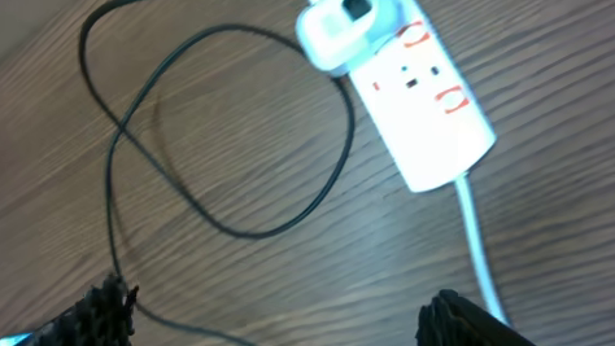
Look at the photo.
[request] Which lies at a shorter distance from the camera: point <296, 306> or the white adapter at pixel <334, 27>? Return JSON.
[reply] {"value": "white adapter at pixel <334, 27>"}
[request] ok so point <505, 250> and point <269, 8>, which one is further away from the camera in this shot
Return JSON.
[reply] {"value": "point <269, 8>"}
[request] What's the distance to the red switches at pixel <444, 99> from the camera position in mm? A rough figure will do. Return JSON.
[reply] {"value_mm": 293}
